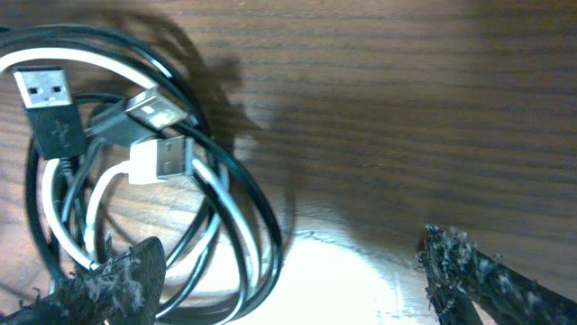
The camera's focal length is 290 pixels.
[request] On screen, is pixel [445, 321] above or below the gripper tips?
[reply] below
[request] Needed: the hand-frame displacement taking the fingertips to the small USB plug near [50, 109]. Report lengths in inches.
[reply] 3.1 in left, 1.8 in up and 0.9 in forward
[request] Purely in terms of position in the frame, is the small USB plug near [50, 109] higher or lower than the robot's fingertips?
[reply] higher
